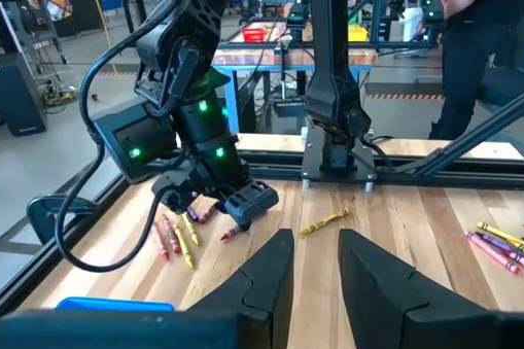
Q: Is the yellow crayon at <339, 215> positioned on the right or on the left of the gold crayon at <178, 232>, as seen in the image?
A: right
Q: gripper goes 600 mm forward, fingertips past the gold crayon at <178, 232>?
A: Yes
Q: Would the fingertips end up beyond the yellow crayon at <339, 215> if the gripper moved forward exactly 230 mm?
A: No
